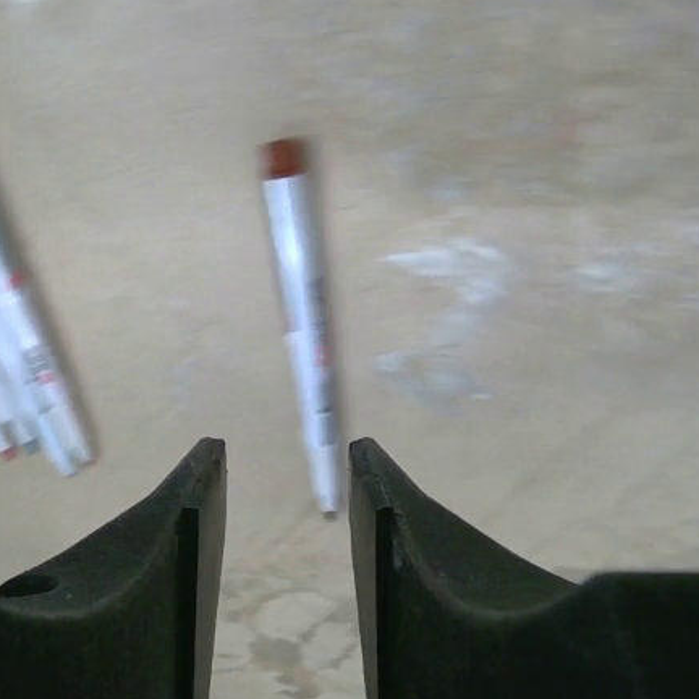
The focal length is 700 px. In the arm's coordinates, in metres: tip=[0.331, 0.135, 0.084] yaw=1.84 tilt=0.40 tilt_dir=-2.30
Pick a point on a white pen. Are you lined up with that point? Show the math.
White pen: at (283, 154)
Where the gripper would land: (344, 306)
Gap right in the image ≈ -0.018 m
Gap up in the image ≈ 0.045 m
Image right, in the arm's axes = (cos(yaw), sin(yaw)) = (cos(1.84), sin(1.84)) = (-0.266, 0.964)
Image up, in the arm's axes = (-sin(yaw), cos(yaw)) = (-0.964, -0.266)
Move = gap right * image right + gap up * image up = -0.018 * (-0.266, 0.964) + 0.045 * (-0.964, -0.266) = (-0.039, -0.029) m
New position = tip + move = (0.331, 0.135) + (-0.039, -0.029) = (0.292, 0.106) m
Length of the move = sqrt((-0.039)^2 + (-0.029)^2) = 0.049 m
Lined up (within 0.02 m)? 0.049 >= 0.02, so no
